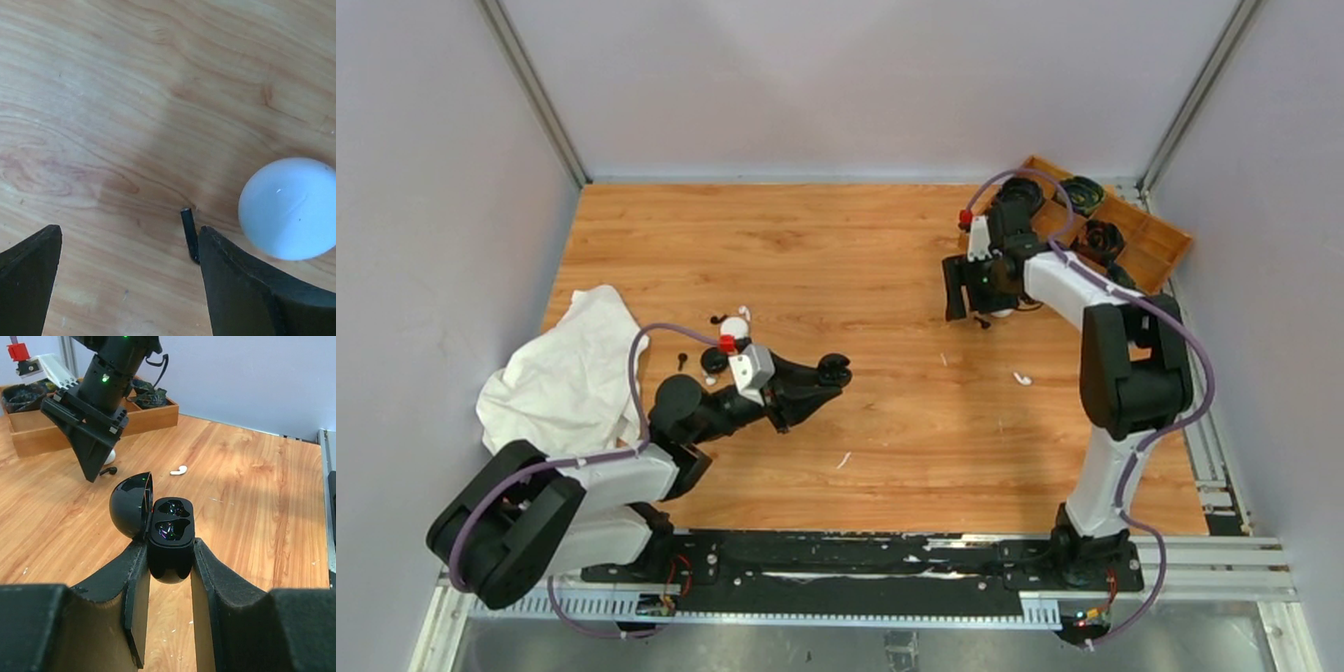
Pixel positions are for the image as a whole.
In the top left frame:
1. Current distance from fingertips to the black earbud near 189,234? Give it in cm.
4.0
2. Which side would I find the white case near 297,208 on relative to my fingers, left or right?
right
